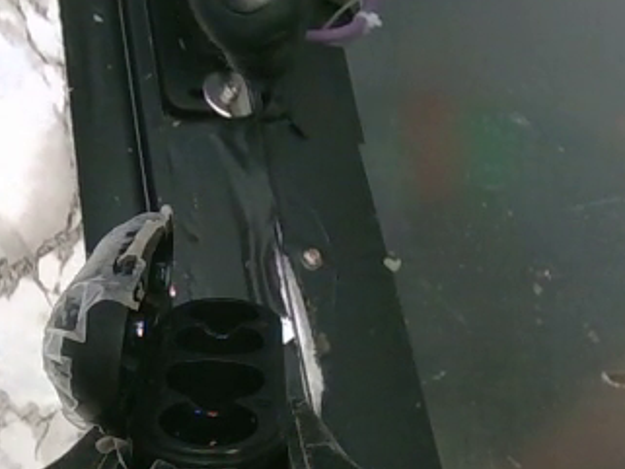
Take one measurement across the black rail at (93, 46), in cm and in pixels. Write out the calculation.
Physical size: about 3.1 cm
Edge pixels: (65, 49), (123, 43)
Size in pixels = sqrt((123 - 65)^2 + (49 - 43)^2) = 58 px
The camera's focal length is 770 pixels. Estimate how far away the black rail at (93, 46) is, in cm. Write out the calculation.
Depth = focal length * physical size / size in pixels = 770 * 3.1 / 58 = 41.2 cm
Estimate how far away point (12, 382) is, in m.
0.316
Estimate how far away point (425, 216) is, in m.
0.424
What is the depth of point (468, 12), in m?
0.499
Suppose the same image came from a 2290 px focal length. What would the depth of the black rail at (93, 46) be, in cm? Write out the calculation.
Depth = focal length * physical size / size in pixels = 2290 * 3.1 / 58 = 122.4 cm
